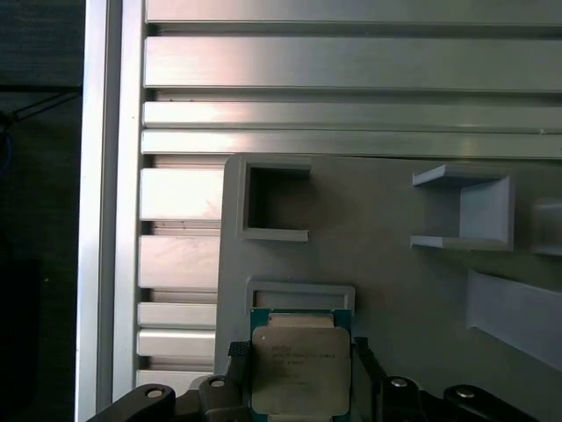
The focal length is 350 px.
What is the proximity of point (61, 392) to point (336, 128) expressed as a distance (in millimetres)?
1247

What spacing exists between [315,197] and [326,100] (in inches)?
2.34

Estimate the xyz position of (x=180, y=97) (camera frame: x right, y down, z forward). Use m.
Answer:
(-0.060, -0.071, 0.211)

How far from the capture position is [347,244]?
19.7cm

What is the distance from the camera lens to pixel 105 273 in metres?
0.208

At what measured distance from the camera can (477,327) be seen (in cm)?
19.4

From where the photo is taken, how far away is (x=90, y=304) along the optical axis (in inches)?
8.12

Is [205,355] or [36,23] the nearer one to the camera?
[205,355]

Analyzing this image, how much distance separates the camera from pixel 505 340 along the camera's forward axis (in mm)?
165

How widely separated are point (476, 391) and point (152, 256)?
0.172 metres

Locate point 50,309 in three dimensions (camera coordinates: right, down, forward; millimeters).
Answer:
(-702, 290, 1058)

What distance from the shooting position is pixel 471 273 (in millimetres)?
195

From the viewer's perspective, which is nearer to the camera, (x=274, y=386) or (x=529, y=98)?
(x=274, y=386)

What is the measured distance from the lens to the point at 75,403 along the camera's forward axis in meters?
0.205

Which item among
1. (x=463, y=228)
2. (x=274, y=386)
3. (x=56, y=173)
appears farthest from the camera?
(x=56, y=173)

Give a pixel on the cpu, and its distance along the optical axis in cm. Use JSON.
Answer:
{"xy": [300, 371], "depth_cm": 14.8}

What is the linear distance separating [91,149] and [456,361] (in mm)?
246

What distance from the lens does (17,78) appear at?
1.104 m
